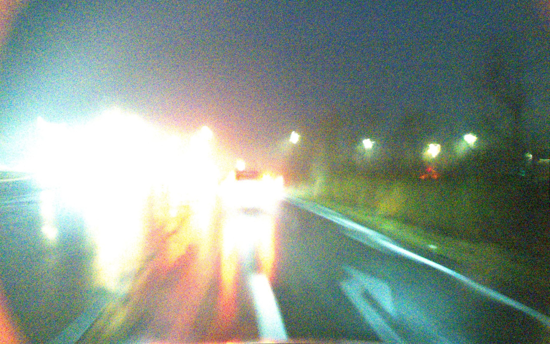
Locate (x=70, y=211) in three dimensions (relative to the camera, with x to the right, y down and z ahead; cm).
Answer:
(-1380, 269, 3055)

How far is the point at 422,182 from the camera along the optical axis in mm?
18464

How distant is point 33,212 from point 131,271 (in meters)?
26.4

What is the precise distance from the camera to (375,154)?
22.6 m

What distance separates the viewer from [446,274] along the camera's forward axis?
7.14m

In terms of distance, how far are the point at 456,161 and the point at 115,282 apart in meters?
13.0

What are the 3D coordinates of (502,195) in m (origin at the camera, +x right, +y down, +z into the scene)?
(6.37, 0.73, 13.19)

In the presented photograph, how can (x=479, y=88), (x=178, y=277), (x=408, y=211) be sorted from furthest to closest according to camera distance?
(x=408, y=211), (x=479, y=88), (x=178, y=277)

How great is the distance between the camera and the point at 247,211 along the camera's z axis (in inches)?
617

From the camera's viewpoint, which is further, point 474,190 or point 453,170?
point 453,170

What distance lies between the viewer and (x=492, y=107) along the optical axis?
612 inches

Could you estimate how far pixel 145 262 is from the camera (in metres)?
7.50

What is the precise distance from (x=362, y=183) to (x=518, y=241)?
13870 millimetres

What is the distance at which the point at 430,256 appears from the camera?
8.13 m

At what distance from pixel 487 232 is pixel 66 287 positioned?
34.8 feet

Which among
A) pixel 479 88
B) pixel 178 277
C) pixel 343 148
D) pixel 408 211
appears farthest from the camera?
pixel 343 148

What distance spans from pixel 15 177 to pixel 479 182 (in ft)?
88.8

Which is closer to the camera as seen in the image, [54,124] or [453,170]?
[453,170]

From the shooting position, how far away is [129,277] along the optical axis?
6541 mm

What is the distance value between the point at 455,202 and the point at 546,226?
144 inches

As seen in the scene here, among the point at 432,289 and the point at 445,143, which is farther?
the point at 445,143

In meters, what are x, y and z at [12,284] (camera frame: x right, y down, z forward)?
(-3.60, 1.47, 6.23)

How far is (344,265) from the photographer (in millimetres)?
7439
